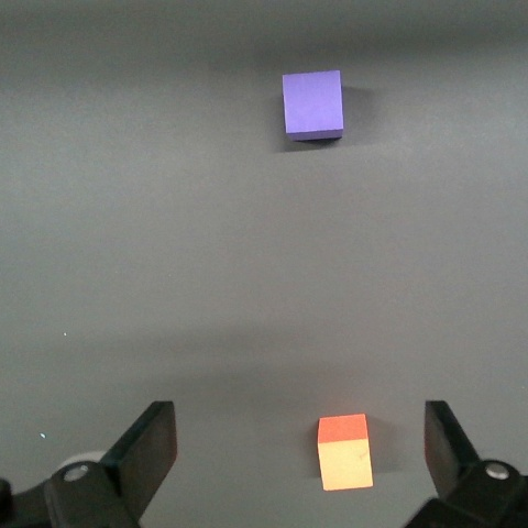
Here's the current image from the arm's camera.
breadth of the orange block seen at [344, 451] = 62 millimeters
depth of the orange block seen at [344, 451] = 504 millimeters
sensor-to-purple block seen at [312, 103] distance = 443 millimeters
